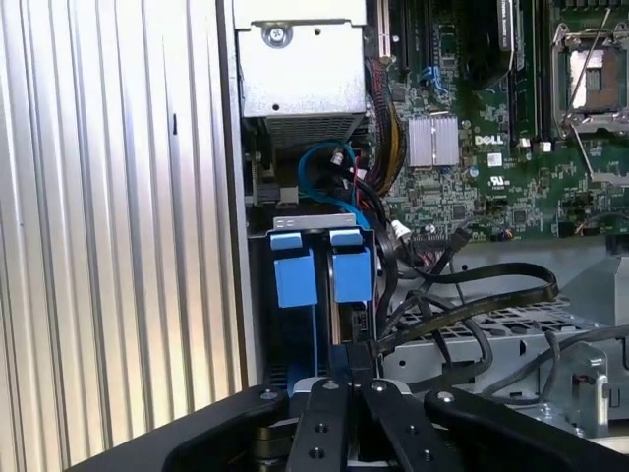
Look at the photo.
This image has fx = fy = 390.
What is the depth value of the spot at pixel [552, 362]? 255 mm
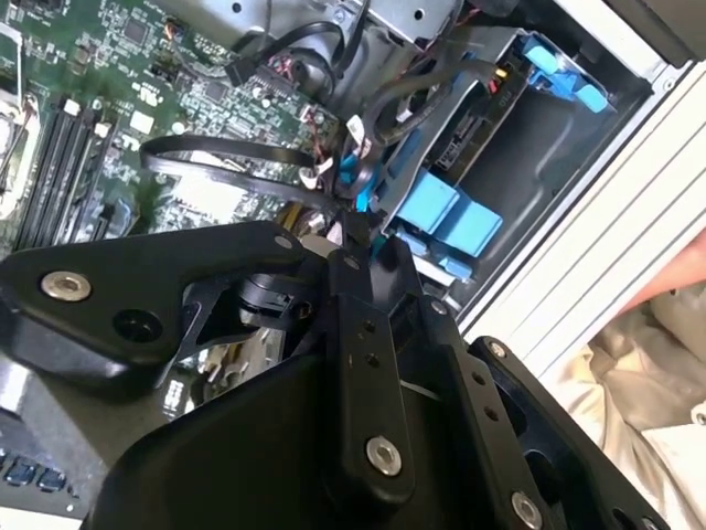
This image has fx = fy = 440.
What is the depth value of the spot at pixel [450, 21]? 229 mm
